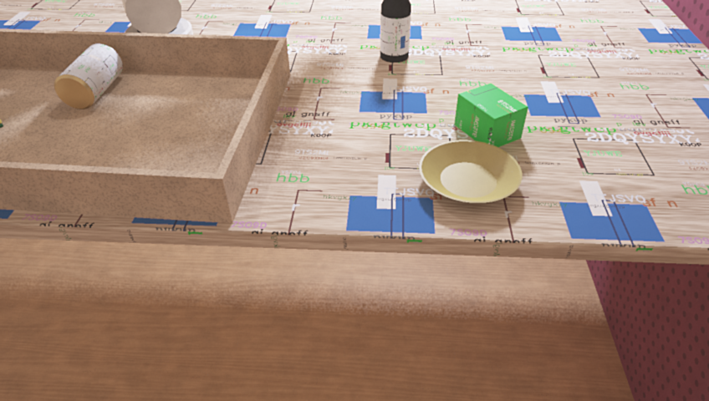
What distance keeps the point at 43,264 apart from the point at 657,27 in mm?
1800

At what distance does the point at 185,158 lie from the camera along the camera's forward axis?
81.0cm

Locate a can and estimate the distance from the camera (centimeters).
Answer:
(89, 76), 89.4 centimeters

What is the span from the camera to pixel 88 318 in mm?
1528

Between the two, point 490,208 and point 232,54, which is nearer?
point 490,208

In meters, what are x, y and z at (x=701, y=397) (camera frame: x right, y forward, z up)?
(0.674, 1.046, -0.383)

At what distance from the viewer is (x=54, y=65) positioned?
102.9 cm

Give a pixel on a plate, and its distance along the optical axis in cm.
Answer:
[471,171], 77.4 cm

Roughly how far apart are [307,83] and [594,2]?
736 millimetres

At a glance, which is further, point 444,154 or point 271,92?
point 271,92

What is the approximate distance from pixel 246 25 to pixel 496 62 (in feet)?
1.780

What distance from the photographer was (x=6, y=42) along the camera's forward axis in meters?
1.006

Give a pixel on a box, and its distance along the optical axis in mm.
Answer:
(490, 115), 785 mm

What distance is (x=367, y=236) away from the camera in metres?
0.686

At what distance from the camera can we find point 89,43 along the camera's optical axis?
0.990 m

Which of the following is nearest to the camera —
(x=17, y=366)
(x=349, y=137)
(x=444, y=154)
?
(x=444, y=154)

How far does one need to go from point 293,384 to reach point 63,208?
2.704 ft

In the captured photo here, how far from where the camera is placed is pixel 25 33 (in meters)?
0.991

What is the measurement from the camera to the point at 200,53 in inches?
38.59

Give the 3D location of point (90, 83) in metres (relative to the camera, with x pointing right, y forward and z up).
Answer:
(-0.438, 0.892, 0.195)
